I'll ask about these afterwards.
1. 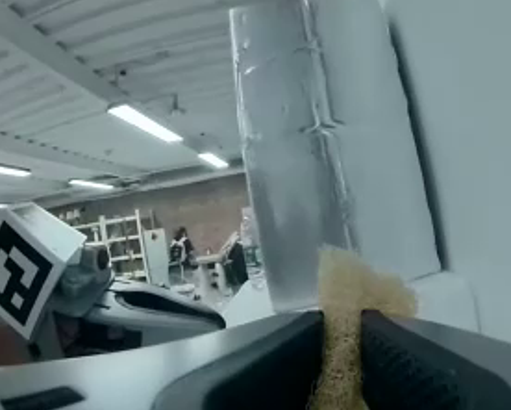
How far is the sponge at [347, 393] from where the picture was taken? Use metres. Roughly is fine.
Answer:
About 0.1 metres.
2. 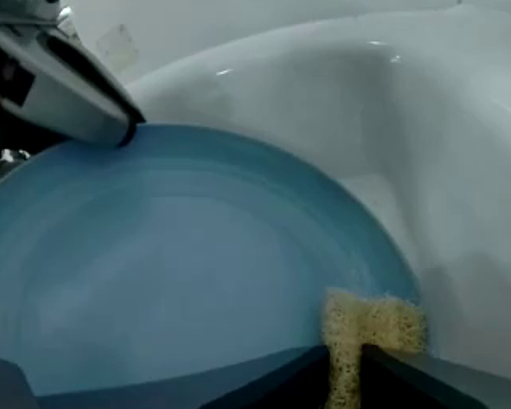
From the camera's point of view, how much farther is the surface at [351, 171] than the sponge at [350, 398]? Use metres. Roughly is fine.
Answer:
About 0.1 metres.
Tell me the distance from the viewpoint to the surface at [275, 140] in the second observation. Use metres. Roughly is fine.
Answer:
About 0.2 metres.
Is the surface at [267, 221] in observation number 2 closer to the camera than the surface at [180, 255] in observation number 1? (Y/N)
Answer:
Y.
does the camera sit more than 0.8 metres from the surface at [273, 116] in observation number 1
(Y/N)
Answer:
N.
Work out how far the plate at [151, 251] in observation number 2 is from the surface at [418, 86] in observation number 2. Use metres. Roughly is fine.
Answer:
About 0.2 metres.
